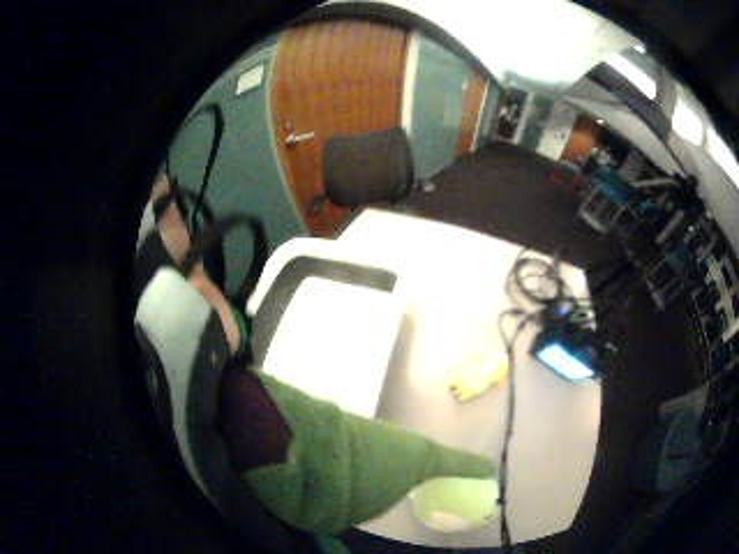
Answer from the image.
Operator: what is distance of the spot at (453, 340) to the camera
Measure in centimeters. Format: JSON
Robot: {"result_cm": 31.6}
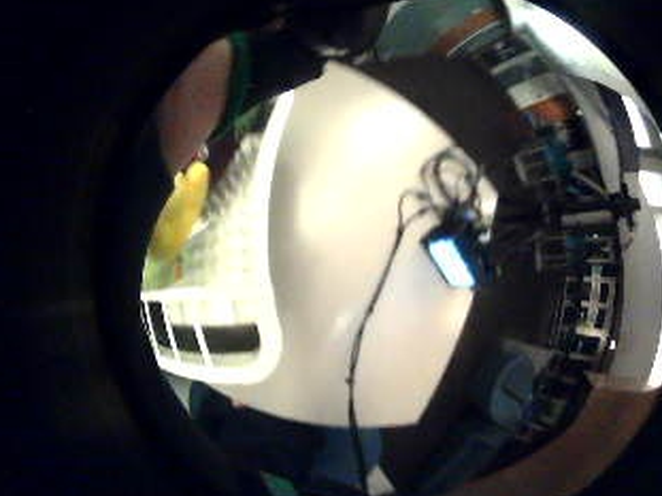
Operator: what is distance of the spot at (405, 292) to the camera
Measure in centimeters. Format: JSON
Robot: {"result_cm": 27.7}
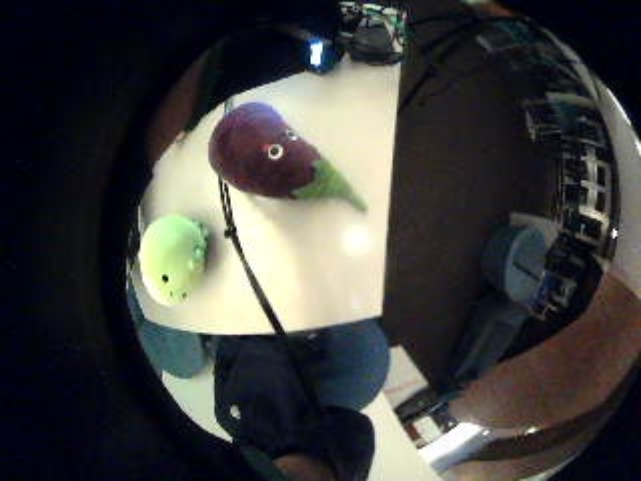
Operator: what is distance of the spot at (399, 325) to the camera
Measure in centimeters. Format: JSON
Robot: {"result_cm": 25.5}
